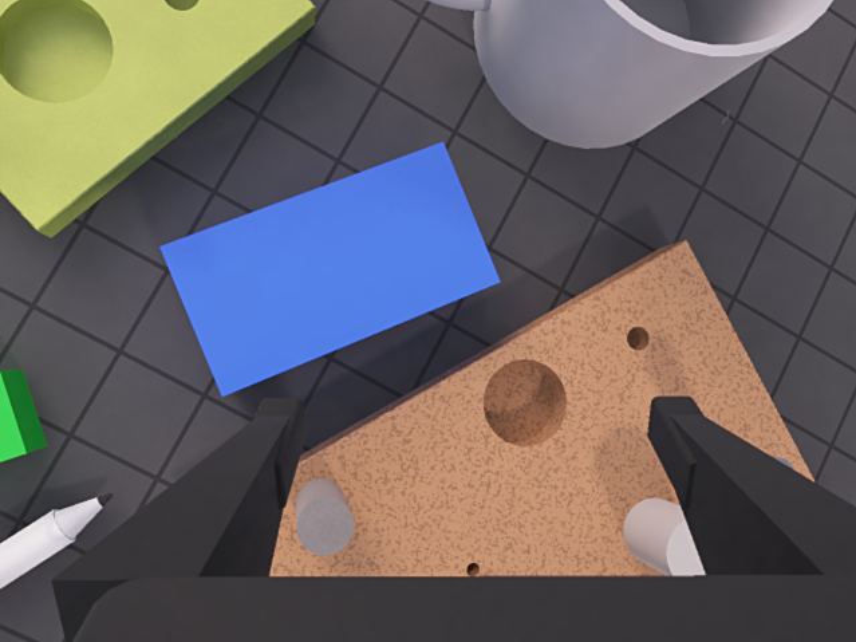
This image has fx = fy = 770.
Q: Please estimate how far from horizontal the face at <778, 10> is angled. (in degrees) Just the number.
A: 90
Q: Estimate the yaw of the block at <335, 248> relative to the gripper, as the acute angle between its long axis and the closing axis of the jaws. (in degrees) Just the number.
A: 22
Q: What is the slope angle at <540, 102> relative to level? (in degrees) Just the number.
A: 90
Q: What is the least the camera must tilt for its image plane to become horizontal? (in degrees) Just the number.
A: 10
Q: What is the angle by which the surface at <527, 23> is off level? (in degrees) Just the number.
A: 90
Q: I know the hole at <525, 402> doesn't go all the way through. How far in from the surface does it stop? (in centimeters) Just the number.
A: 1.3
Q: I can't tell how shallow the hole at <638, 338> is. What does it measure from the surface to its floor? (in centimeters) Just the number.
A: 0.8
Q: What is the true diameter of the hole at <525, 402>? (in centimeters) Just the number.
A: 2.9
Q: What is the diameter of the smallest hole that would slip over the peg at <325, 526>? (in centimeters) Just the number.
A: 1.5
